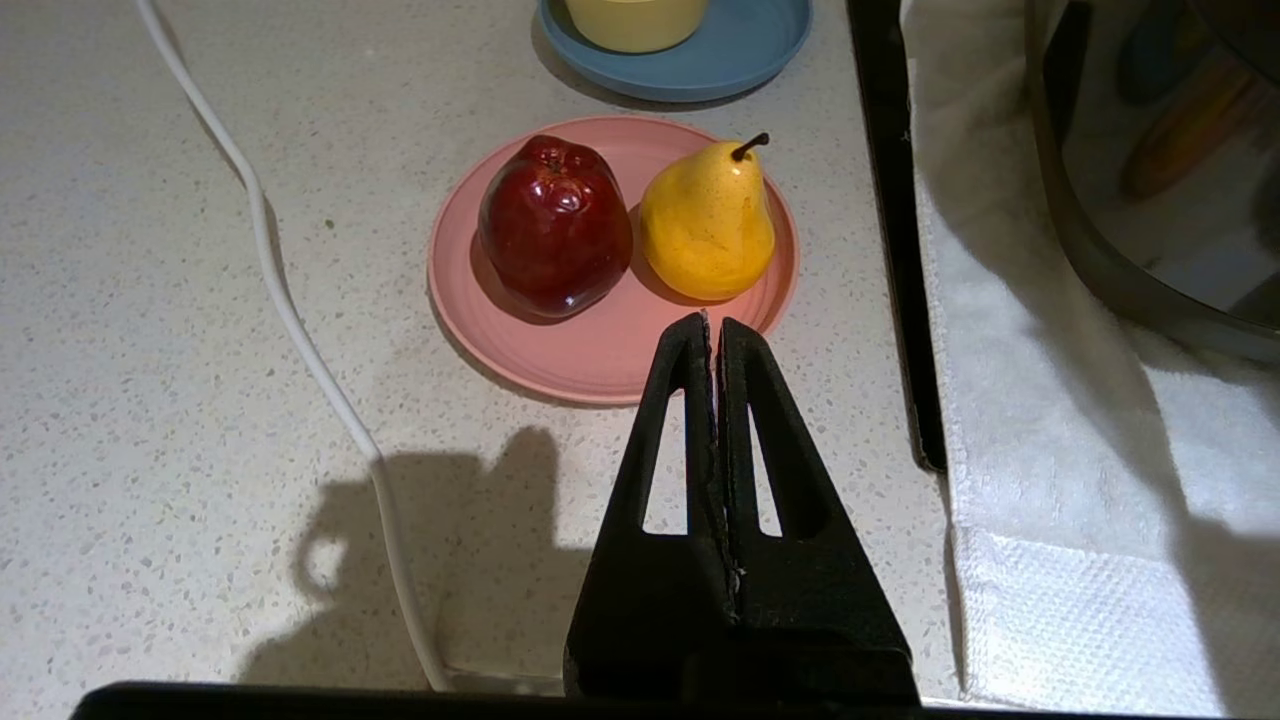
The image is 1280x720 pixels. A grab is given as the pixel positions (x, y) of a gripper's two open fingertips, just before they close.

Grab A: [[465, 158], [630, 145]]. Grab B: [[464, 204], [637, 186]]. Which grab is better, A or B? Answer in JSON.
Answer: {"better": "B", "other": "misses"}

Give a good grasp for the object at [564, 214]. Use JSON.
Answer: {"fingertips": [[477, 265], [635, 182]]}

